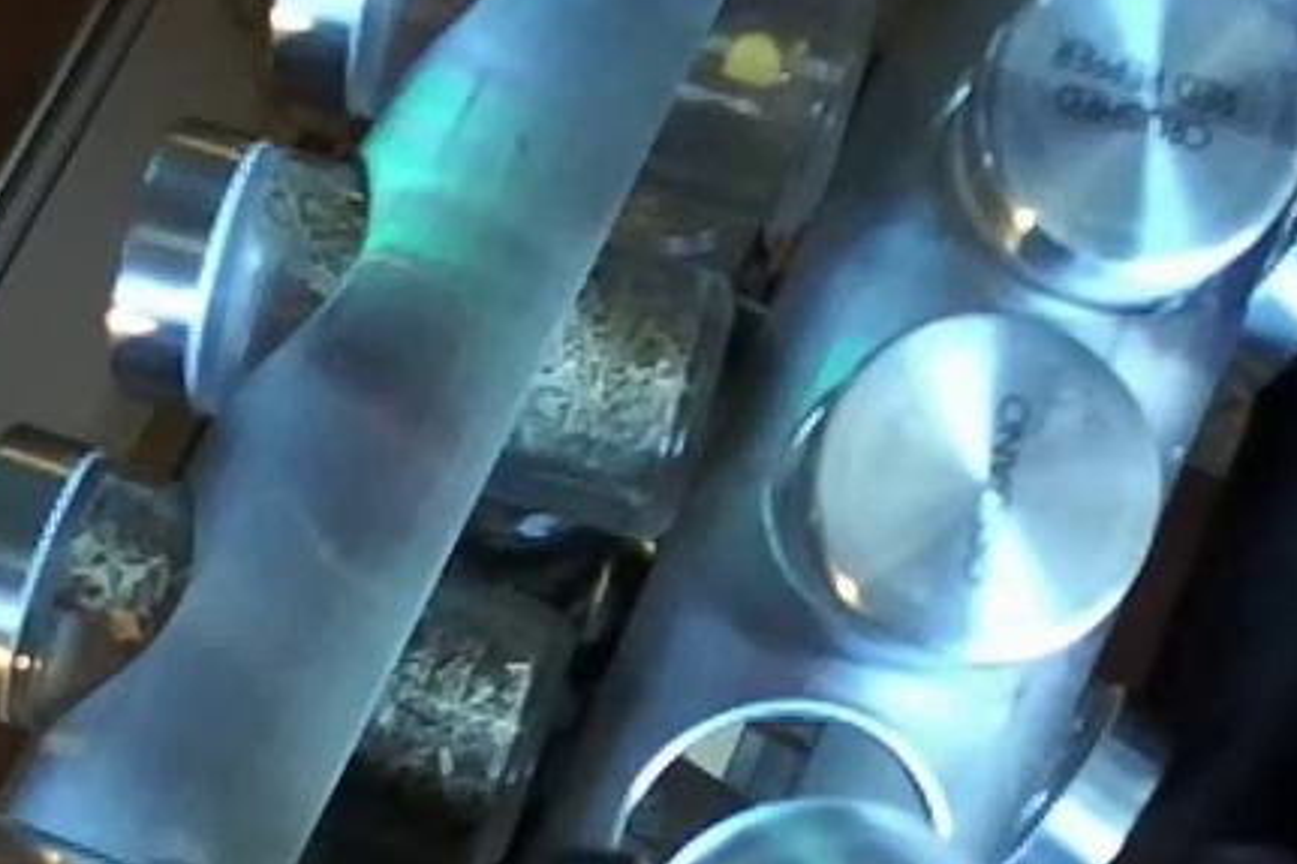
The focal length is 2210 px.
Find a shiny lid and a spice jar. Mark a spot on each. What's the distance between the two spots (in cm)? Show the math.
Shiny lid: at (964, 486), depth ≈ 28.5 cm
Spice jar: at (257, 209), depth ≈ 33.2 cm
Difference in the image plane ≈ 10.8 cm
Depth difference = 33.2 − 28.5 = 4.7 cm
Straight-line distance = √(difference in the image plane² + depth difference²) = √(10.8² + 4.7²) = 11.8 cm
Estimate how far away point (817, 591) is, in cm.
29.4
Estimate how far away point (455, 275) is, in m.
0.320
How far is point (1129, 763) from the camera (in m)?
0.380
